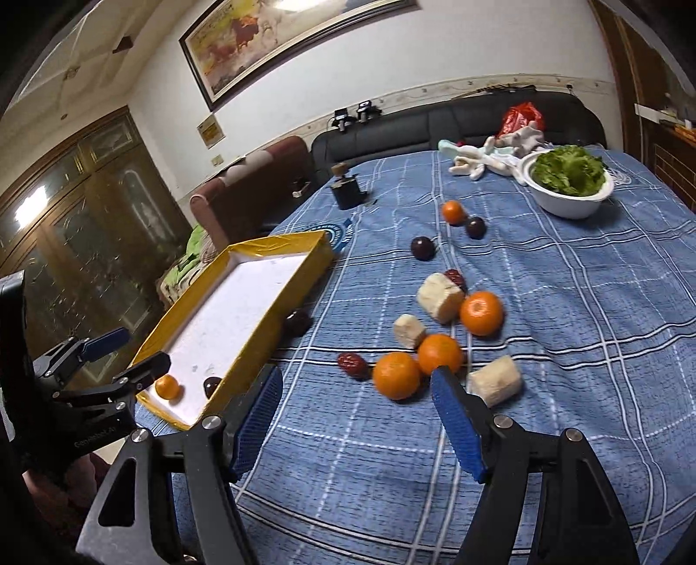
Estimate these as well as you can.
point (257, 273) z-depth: 42.5cm
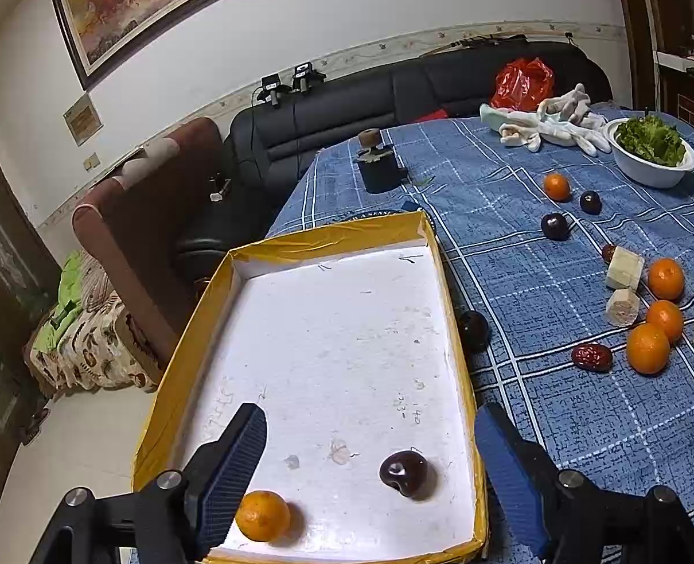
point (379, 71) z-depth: 141.3cm
